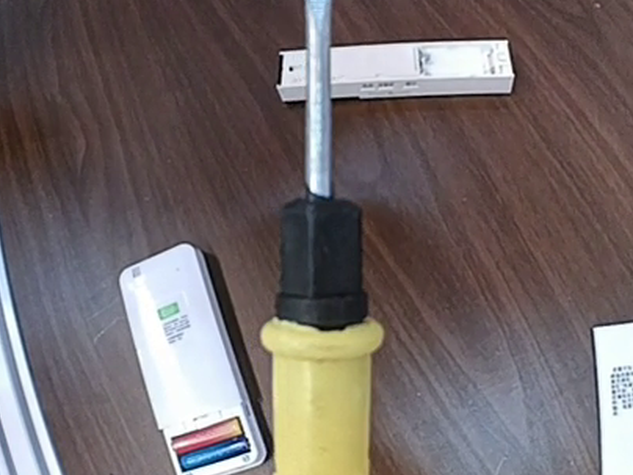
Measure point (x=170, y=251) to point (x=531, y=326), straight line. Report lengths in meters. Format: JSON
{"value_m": 0.216}
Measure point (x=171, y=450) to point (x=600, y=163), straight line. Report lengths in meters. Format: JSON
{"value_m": 0.310}
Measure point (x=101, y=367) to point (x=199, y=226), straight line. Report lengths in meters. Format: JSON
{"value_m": 0.113}
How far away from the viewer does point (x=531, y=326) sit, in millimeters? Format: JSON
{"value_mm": 279}
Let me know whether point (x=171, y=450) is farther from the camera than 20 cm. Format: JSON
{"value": true}
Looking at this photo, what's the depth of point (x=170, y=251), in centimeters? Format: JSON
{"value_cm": 31.5}
